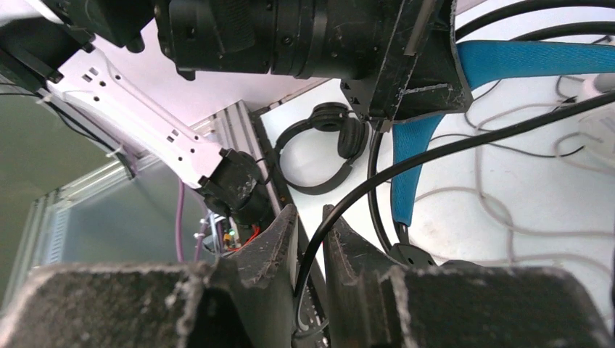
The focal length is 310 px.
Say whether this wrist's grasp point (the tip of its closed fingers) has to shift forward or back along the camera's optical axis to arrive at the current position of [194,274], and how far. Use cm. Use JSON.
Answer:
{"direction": "back", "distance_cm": 11.5}

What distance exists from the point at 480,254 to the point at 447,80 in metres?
0.288

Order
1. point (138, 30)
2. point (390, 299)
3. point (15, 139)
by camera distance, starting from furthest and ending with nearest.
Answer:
point (15, 139) → point (138, 30) → point (390, 299)

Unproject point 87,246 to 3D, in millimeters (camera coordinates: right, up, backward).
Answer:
(-459, -148, -636)

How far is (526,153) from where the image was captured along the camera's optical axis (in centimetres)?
45.5

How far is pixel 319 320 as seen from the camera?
418mm

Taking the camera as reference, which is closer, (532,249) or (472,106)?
(532,249)

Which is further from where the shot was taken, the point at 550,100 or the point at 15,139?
the point at 15,139

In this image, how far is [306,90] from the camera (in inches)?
28.93

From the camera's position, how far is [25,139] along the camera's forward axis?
2.344 ft

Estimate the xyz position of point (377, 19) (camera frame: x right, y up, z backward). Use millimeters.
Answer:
(35, 80, -160)

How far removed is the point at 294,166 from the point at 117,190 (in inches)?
16.87

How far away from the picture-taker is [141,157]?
73.3cm

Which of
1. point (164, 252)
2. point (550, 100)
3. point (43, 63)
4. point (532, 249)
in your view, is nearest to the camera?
point (43, 63)

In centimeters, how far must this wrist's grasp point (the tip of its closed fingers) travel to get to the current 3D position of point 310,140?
45.5

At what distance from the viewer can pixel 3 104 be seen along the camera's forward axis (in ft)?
2.138

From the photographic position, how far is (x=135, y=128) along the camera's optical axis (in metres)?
0.370

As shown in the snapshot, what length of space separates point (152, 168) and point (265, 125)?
0.281 metres

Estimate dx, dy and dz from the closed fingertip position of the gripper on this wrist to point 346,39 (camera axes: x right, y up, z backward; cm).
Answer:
(1.9, 8.7, -1.1)

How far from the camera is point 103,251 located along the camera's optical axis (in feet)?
2.009

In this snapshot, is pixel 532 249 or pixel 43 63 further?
pixel 532 249

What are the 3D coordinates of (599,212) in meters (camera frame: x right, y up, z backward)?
(0.361, -0.048, -0.385)

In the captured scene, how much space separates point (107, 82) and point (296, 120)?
13.91 inches

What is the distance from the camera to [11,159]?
2.428ft

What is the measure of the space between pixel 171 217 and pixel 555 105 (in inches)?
27.23

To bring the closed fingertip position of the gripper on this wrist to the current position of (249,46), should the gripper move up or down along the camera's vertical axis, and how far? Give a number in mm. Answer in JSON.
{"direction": "up", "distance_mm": 80}

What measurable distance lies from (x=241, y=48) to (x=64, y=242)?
0.734m
